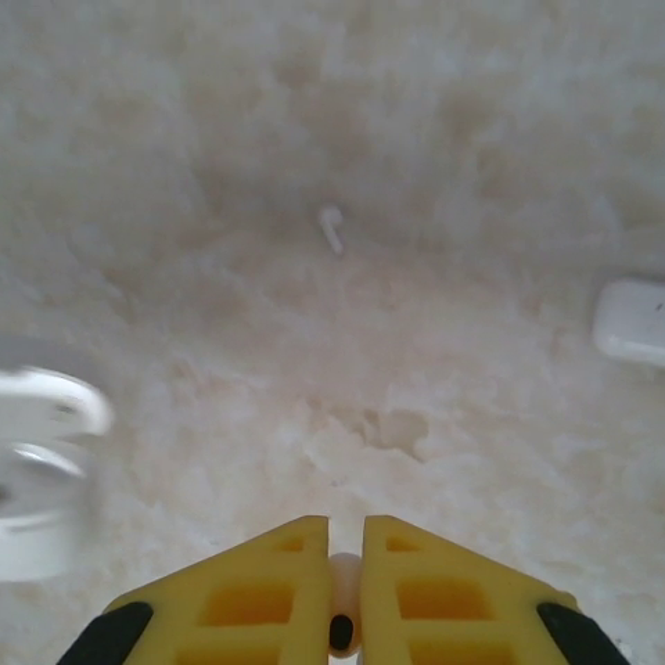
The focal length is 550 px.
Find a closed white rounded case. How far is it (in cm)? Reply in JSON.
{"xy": [653, 323], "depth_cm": 29.0}
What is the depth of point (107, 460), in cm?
35.6
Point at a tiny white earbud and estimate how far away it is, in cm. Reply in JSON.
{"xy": [344, 585], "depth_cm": 7.9}
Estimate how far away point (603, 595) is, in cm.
28.0
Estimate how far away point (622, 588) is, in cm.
27.9
